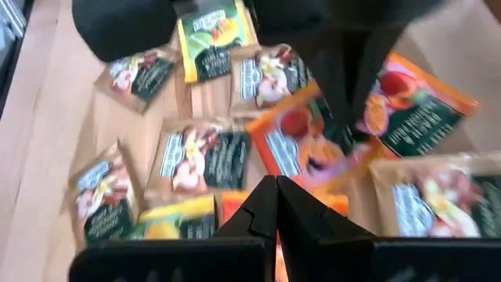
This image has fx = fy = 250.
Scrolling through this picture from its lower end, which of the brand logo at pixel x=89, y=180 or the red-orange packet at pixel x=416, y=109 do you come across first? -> The brand logo
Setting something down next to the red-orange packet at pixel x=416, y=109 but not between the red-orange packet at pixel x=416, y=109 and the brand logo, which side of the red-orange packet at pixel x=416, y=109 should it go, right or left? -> Right
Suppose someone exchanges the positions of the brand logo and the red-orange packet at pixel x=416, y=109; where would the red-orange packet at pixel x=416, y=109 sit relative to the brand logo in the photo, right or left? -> Left
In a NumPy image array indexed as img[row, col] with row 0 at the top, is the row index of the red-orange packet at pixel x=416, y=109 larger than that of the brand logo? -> No
